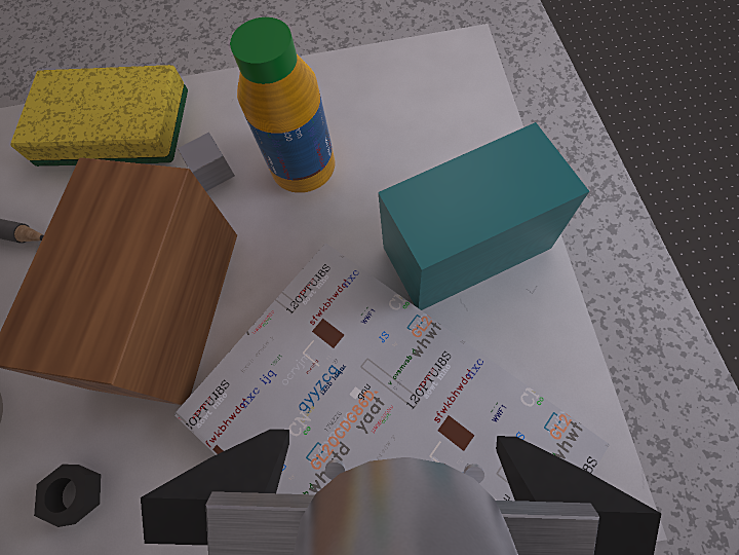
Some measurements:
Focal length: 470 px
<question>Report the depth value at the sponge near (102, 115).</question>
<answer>12.5 inches.</answer>
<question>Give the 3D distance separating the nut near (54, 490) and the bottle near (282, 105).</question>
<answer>9.2 inches.</answer>
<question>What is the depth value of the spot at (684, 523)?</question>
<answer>9.0 inches.</answer>
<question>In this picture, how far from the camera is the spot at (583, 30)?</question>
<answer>44.8 inches.</answer>
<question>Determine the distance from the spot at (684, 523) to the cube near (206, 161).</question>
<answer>12.9 inches.</answer>
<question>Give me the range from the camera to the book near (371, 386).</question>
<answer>9.8 inches.</answer>
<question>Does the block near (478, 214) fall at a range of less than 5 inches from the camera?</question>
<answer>No.</answer>
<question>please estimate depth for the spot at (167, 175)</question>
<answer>9.3 inches.</answer>
